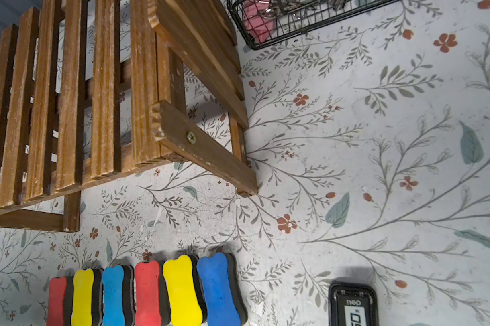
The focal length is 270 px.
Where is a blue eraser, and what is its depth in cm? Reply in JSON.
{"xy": [215, 268], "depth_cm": 28.2}
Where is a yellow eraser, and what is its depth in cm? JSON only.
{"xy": [181, 279], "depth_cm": 30.0}
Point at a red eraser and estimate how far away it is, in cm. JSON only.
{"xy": [151, 318], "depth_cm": 30.7}
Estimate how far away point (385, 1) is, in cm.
27.4
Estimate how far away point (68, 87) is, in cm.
23.8
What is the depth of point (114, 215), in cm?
39.3
